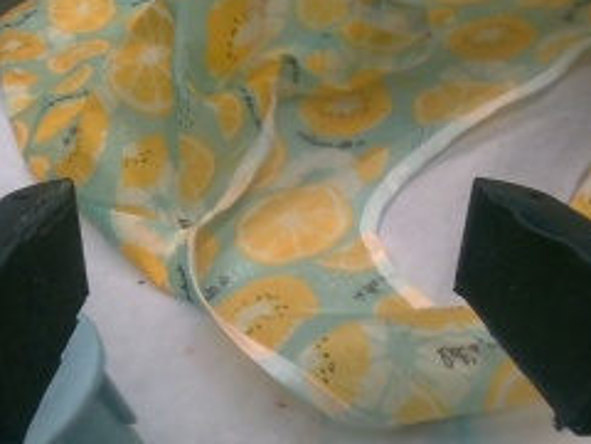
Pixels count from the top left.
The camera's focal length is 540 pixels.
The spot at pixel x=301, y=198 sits 242 mm from the camera.
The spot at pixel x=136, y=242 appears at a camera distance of 224 mm.
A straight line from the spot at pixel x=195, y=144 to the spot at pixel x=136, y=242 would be 57 mm long.
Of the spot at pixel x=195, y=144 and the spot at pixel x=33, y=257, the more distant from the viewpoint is the spot at pixel x=195, y=144.
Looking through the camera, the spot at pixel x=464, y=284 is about 112 mm away.
